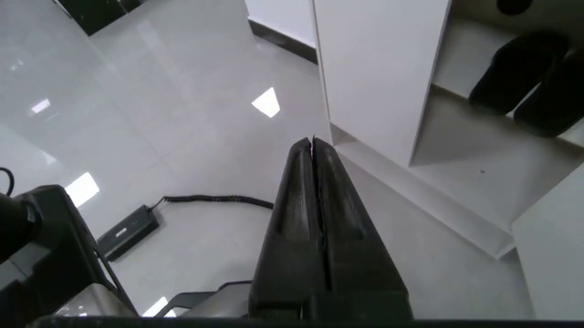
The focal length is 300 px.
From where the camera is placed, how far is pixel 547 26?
585 mm

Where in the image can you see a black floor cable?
[217,199]

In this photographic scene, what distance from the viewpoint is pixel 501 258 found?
2.432 feet

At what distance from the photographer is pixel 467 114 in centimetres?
79.7

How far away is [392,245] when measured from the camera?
2.810 ft

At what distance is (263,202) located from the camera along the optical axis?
104.1 cm

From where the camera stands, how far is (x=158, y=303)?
0.974 metres

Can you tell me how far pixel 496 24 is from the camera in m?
0.651
